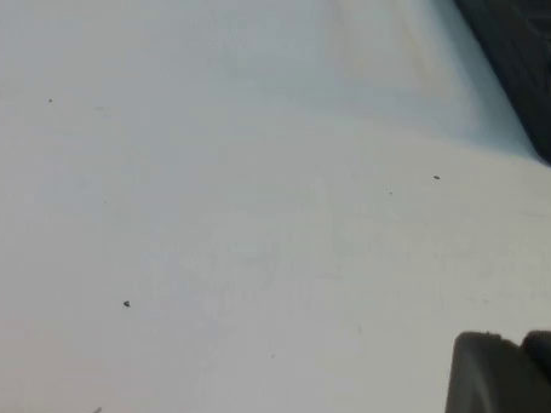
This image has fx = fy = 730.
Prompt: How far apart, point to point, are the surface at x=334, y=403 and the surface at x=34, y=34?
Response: 0.378 meters.

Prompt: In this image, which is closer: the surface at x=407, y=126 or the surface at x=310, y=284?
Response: The surface at x=310, y=284.

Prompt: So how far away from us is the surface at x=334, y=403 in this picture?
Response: 0.279 meters.

